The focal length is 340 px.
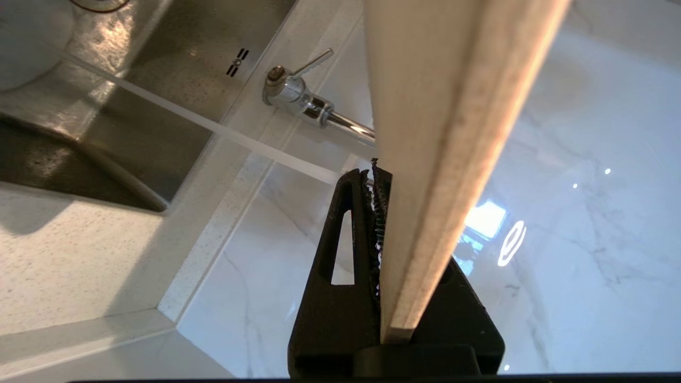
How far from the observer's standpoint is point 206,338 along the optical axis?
1.835 feet

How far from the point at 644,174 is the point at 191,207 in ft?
2.313

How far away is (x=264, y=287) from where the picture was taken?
566mm

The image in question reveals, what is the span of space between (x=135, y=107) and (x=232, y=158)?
0.166 meters

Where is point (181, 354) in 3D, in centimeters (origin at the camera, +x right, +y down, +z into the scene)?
(-24.3, 23.9, 51.7)

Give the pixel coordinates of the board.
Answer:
(447, 107)

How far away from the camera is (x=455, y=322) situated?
0.076 m

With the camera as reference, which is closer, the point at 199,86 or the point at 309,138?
the point at 199,86

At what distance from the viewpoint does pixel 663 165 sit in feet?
1.738

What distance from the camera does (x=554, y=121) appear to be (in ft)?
1.913

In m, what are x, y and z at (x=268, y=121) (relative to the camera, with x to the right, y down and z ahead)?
(-0.130, -0.131, 0.604)

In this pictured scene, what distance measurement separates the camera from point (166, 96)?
530 mm

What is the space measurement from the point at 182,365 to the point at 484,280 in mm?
464

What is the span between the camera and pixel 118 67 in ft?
1.765

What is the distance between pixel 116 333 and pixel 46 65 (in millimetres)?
370

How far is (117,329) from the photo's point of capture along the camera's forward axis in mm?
468

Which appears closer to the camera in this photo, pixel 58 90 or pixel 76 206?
pixel 76 206

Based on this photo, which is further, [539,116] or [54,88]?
[539,116]
